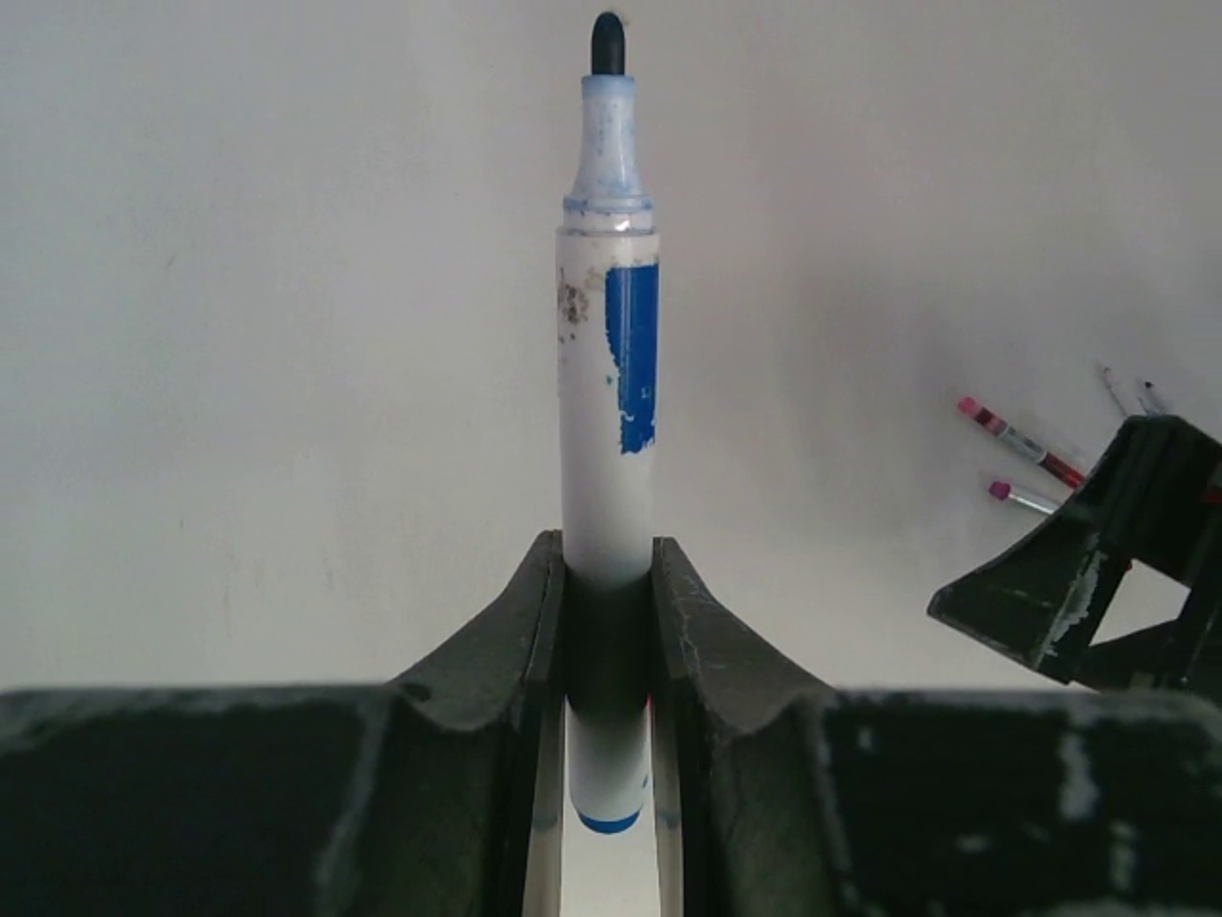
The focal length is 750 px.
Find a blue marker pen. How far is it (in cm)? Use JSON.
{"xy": [604, 239], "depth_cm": 10.1}
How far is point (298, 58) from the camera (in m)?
0.45
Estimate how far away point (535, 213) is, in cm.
44.7
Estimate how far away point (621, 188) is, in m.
0.10
